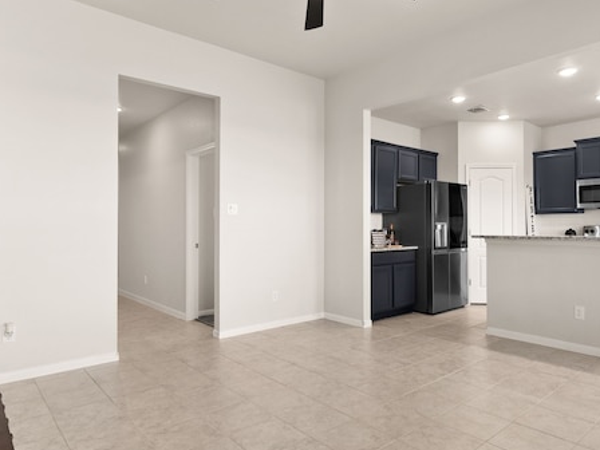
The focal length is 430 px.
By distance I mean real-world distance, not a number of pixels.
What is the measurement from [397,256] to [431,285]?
0.64 meters

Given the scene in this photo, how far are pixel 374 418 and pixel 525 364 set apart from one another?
1.70 meters

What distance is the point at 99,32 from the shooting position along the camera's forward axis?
12.4 feet

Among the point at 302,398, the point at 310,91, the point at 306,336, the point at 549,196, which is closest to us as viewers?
the point at 302,398

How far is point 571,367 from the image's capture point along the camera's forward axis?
3408mm

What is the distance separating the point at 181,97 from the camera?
219 inches

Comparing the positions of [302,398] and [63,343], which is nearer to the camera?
[302,398]

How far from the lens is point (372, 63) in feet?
15.6

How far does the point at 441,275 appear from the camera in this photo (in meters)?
5.71

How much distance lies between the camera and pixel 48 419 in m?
2.71

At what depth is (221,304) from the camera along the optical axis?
454 cm

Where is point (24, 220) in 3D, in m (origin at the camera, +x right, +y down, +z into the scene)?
(-2.10, -0.04, 3.44)

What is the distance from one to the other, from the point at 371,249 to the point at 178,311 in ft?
8.53

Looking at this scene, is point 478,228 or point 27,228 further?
point 478,228

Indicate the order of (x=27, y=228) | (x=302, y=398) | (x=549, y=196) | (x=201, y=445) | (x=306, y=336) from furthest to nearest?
1. (x=549, y=196)
2. (x=306, y=336)
3. (x=27, y=228)
4. (x=302, y=398)
5. (x=201, y=445)

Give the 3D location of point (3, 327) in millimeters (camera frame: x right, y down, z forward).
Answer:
(-2200, 761, 3364)

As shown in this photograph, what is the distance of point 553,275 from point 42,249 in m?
4.49

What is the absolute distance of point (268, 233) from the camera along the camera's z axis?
16.1 feet

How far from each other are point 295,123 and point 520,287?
3.08 metres

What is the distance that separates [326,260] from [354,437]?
3.11 m

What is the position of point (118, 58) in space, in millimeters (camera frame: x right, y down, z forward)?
(-1590, -1471, 3892)

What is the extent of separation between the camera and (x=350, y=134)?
5110 mm

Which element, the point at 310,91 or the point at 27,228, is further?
the point at 310,91
